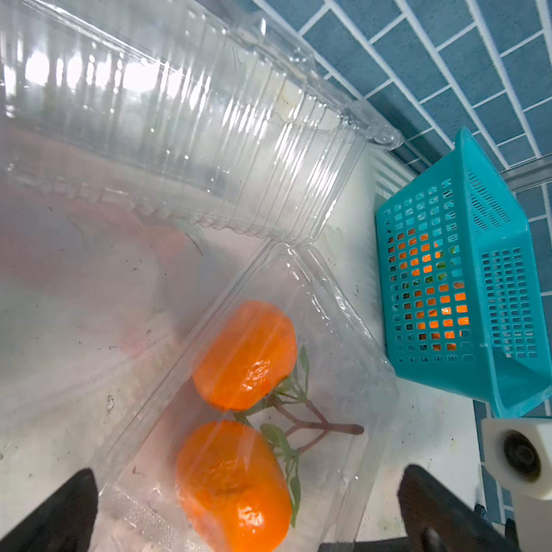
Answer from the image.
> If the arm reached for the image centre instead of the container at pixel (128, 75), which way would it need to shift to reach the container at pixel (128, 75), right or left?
left
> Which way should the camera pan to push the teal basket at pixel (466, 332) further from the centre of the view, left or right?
left
